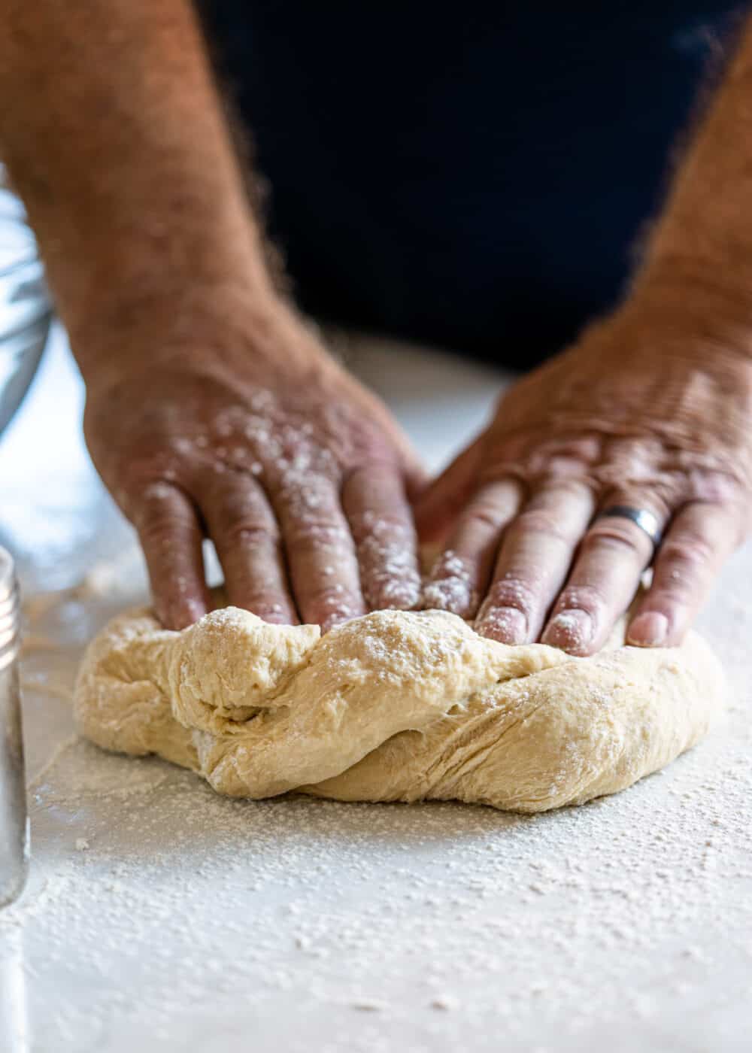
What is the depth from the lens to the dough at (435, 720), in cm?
64.0
